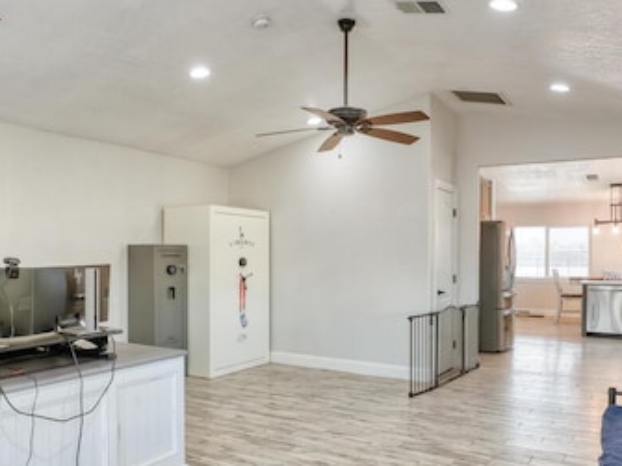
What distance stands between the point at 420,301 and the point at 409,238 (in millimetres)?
754

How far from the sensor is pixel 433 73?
541cm

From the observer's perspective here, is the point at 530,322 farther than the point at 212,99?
Yes

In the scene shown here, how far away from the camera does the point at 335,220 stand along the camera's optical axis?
6972mm

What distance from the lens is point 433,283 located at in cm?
625

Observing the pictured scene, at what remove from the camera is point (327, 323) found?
6.95 metres

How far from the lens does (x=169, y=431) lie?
3358 millimetres

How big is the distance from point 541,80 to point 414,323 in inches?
113

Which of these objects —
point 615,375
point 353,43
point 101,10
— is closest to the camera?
point 101,10

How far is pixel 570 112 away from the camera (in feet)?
18.7

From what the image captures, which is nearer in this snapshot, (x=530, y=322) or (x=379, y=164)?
(x=379, y=164)

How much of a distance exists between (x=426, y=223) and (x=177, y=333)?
10.6ft

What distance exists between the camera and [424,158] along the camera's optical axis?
20.6 feet

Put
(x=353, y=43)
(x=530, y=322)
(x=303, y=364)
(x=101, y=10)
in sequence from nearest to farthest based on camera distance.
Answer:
1. (x=101, y=10)
2. (x=353, y=43)
3. (x=303, y=364)
4. (x=530, y=322)

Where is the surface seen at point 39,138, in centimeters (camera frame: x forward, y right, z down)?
(594, -265, -91)

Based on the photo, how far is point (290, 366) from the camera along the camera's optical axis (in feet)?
23.3

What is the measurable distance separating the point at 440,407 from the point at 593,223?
8.59m

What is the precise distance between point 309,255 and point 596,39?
4458 mm

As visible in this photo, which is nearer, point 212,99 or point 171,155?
point 212,99

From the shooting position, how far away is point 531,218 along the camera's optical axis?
12395 millimetres

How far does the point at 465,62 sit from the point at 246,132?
9.60 ft

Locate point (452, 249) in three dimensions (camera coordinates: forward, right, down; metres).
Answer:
(6.89, 1.85, 0.22)

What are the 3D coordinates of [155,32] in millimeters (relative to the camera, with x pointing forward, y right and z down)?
(4298, -1098, -1444)
